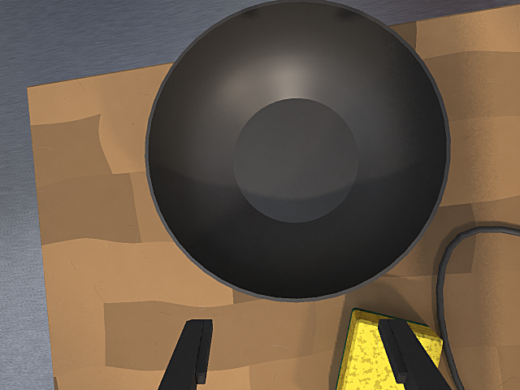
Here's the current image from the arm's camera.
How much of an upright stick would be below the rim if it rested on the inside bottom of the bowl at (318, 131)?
roughly 0.064 metres

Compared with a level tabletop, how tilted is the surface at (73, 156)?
roughly 0°

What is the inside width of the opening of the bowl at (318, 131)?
roughly 0.194 metres

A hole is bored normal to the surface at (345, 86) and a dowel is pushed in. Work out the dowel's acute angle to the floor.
roughly 53°

